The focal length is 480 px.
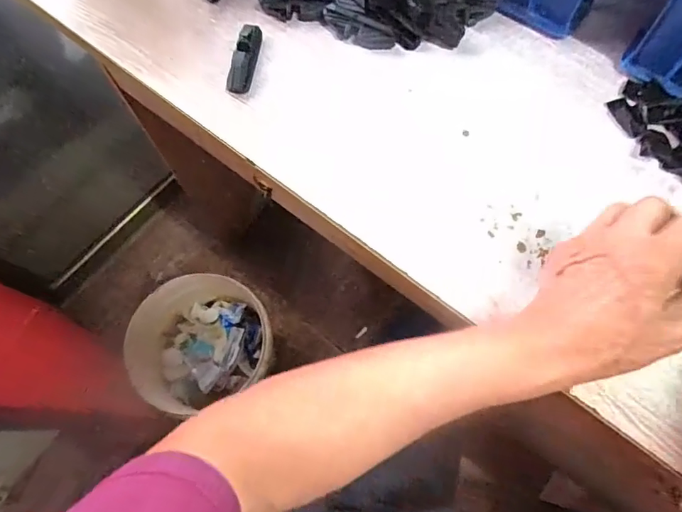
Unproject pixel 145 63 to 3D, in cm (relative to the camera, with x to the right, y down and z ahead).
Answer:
(-18.0, -17.7, 43.8)

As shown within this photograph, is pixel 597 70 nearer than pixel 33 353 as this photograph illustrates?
Yes

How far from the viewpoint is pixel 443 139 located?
42.2cm

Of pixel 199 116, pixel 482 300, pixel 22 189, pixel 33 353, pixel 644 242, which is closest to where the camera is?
pixel 644 242

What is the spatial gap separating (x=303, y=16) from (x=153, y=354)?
0.77 meters

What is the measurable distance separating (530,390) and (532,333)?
35mm

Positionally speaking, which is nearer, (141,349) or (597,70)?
(597,70)

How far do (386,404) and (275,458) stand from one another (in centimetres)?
7.7

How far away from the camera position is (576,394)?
1.129 ft

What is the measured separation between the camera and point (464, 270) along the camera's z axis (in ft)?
1.25

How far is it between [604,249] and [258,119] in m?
0.30

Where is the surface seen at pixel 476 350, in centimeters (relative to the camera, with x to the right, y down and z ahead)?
(8.6, 6.0, 30.3)

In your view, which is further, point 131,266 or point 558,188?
point 131,266

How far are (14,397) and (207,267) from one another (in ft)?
1.71

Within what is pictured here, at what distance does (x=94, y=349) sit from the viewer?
1300 mm

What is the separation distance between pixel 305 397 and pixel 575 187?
11.11 inches

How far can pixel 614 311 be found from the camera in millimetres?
280

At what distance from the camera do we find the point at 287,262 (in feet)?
3.83

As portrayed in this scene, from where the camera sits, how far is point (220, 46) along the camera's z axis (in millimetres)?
453

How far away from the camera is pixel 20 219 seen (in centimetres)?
131.9

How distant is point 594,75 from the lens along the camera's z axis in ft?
1.44

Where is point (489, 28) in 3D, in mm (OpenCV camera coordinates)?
(144, -220, 460)

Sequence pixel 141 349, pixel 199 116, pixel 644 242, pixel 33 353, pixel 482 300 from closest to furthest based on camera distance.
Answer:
pixel 644 242 → pixel 482 300 → pixel 199 116 → pixel 141 349 → pixel 33 353
